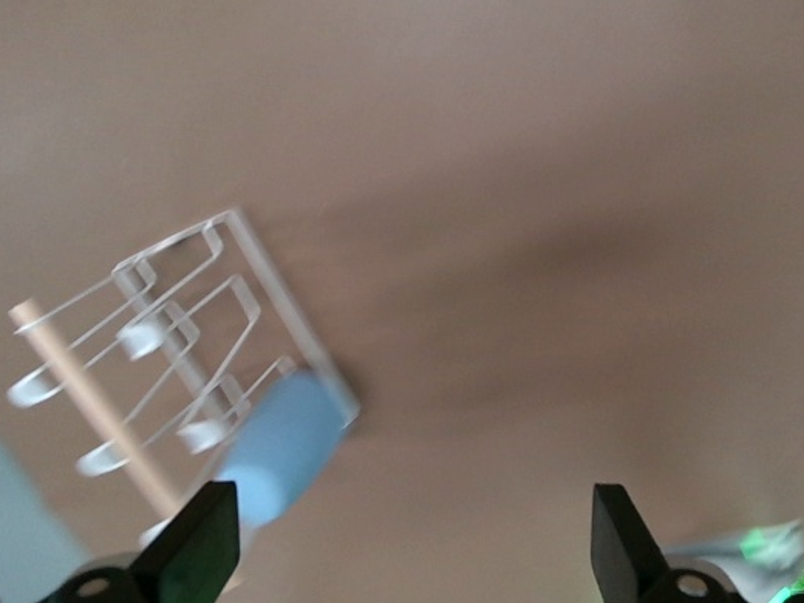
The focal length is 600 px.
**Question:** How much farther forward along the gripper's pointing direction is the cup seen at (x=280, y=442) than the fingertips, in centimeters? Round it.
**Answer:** Roughly 29 cm

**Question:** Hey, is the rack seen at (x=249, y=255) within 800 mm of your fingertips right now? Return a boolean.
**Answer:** True

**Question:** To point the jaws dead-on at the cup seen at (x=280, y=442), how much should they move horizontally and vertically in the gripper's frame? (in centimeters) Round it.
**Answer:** 13 cm left, 10 cm down

